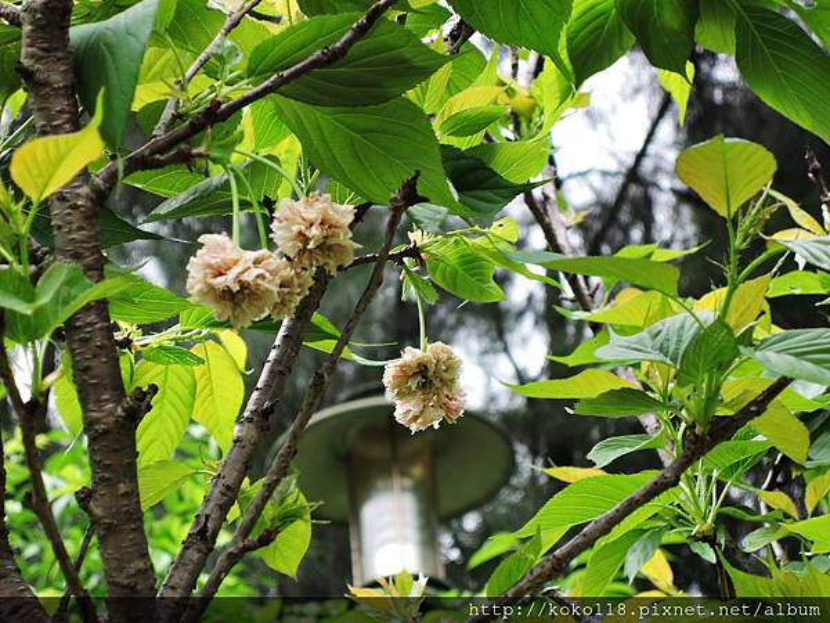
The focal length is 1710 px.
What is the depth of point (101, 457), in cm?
88.4
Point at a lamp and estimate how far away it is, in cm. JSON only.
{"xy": [397, 482], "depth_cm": 300.1}
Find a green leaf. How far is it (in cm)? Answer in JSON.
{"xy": [352, 72], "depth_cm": 95.1}
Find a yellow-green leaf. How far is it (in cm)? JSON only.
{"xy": [574, 385], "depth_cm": 115.6}
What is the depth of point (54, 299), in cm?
84.9
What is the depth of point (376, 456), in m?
3.032
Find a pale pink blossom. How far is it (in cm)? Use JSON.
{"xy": [234, 280], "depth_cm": 91.7}
